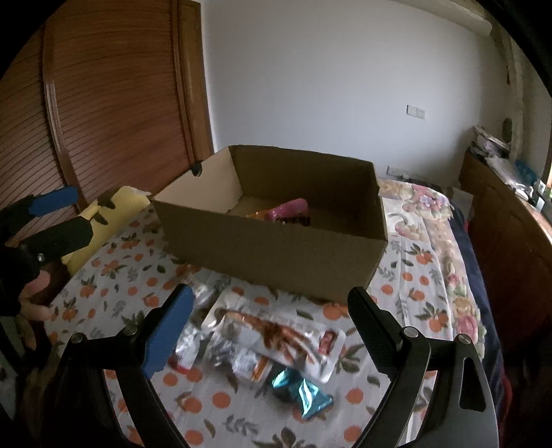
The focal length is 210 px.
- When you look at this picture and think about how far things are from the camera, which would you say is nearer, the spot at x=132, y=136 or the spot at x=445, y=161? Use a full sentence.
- Of the spot at x=132, y=136 and the spot at x=445, y=161, the one in front from the camera's view is the spot at x=132, y=136.
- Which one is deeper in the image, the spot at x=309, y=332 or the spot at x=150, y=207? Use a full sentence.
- Between the spot at x=150, y=207 and the spot at x=309, y=332, the one lying at greater depth is the spot at x=150, y=207.
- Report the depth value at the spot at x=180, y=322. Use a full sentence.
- The distance from the camera to the spot at x=180, y=322 is 0.091 meters.
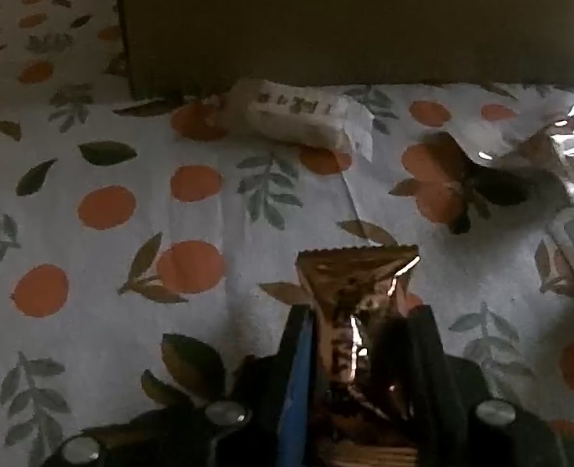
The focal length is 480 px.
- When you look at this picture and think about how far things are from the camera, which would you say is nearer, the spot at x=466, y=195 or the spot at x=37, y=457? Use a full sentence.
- Of the spot at x=466, y=195 and the spot at x=37, y=457, the one in front from the camera's view is the spot at x=37, y=457.
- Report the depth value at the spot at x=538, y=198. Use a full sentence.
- The distance from the camera to the spot at x=538, y=198 is 0.182 meters.
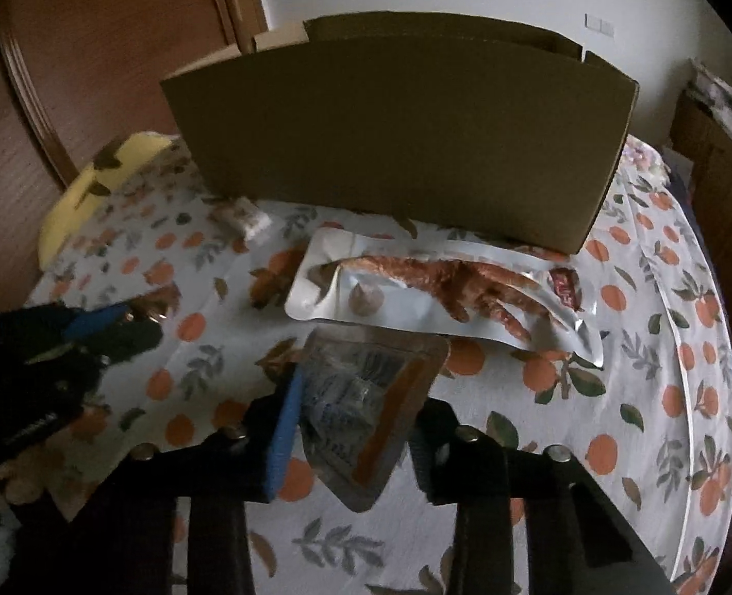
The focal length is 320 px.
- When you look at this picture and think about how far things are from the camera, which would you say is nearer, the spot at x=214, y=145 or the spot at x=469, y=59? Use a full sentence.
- Of the spot at x=214, y=145 and the spot at x=469, y=59, the one in front from the camera's view is the spot at x=469, y=59.
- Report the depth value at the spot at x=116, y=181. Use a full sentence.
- The distance from the camera to the spot at x=116, y=181 is 0.426 meters.
